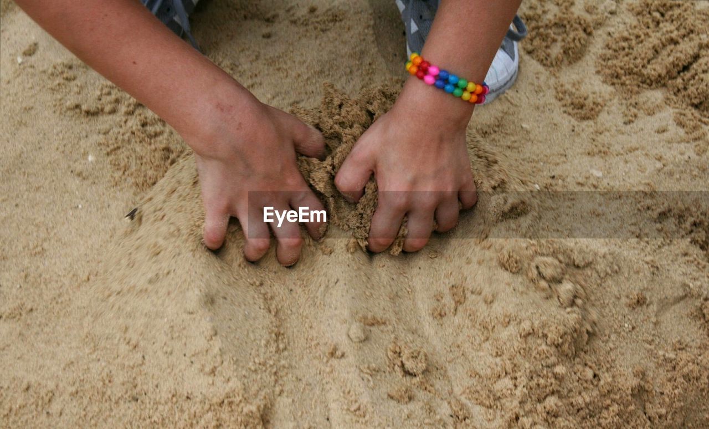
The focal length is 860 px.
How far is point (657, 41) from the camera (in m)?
0.727
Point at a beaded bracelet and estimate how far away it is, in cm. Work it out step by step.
Location: (447, 80)
Edge pixels: (407, 62), (484, 98)
Span in pixels = √((484 − 407)² + (98 − 62)²) = 85 px
Physical span ≈ 5.5 cm
Depth = focal length × physical span / span in pixels = 860 × 5.5 / 85 = 55.6 cm
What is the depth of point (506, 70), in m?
0.711
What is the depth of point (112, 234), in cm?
62.3
